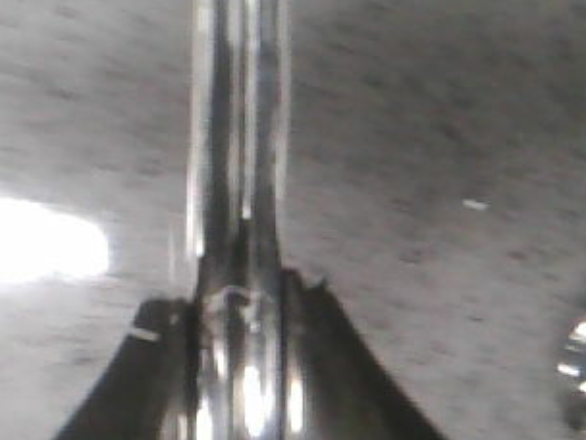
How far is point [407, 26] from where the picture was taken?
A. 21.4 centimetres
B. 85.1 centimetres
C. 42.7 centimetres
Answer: A.
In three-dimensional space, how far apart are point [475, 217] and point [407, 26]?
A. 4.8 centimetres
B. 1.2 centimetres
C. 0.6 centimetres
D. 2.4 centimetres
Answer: A.
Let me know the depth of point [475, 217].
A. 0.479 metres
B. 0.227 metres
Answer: B.
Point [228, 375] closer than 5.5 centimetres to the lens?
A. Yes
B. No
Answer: B.
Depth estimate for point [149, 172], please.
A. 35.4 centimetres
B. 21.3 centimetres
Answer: B.
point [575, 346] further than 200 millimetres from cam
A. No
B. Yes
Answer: B.
